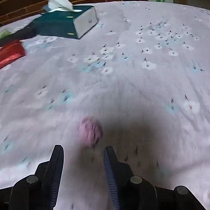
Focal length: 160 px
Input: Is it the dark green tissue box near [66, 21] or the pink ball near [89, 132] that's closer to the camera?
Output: The pink ball.
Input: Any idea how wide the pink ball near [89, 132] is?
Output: 3.0 cm.
